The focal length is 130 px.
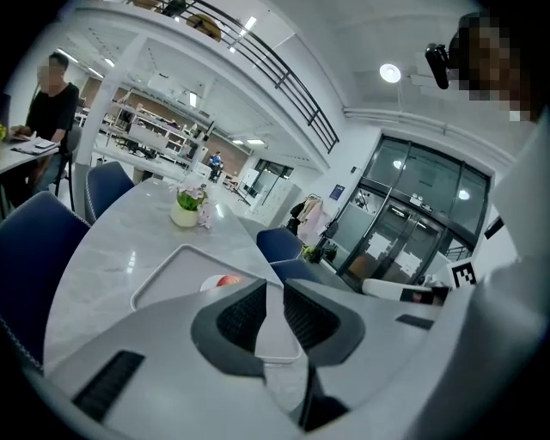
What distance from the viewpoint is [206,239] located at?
51.1cm

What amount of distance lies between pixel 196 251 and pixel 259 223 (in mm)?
4032

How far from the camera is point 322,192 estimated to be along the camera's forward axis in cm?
380.9

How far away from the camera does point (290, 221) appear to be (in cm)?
367.0

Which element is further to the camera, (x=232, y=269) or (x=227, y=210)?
(x=227, y=210)

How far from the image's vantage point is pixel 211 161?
5448 mm

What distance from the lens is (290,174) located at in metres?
4.916

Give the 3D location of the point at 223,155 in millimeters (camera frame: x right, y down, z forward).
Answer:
(-2444, -3096, 5820)

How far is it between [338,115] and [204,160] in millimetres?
5898

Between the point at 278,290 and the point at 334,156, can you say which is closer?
the point at 278,290

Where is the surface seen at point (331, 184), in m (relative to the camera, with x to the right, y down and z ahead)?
(1.737, -1.041, 3.671)

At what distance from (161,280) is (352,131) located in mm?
5287

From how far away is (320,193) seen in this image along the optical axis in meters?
3.858

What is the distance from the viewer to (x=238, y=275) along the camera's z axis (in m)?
0.408

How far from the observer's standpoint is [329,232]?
2956 millimetres

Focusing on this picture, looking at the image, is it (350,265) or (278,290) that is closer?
(278,290)

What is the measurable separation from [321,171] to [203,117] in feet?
11.482

